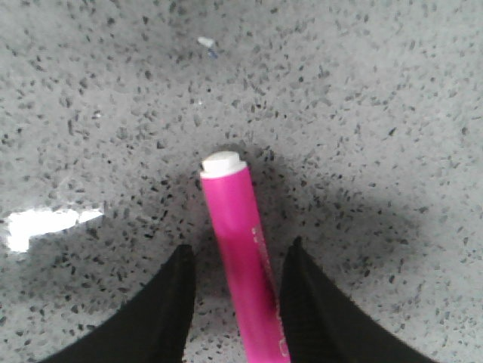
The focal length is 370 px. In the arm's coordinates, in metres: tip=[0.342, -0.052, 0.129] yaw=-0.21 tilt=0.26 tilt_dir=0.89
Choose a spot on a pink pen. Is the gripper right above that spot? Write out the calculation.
Pink pen: pixel (225, 175)
Where the gripper would land: (240, 272)
Gap right in the picture ≈ -0.005 m
Gap up in the picture ≈ 0.030 m
Picture right, in the arm's axes = (cos(yaw), sin(yaw)) = (cos(-0.21), sin(-0.21)) = (0.978, -0.208)
Picture up, in the arm's axes = (-sin(yaw), cos(yaw)) = (0.208, 0.978)
Move = gap right × picture right + gap up × picture up = -0.005 × (0.978, -0.208) + 0.030 × (0.208, 0.978) = (0.001, 0.030) m
Goal = tip + move = (0.342, -0.052) + (0.001, 0.030) = (0.343, -0.022) m
Length of the move = √(0.001² + 0.030²) = 0.030 m
Lined up (within 0.02 m)? 0.030 ≥ 0.02, so no
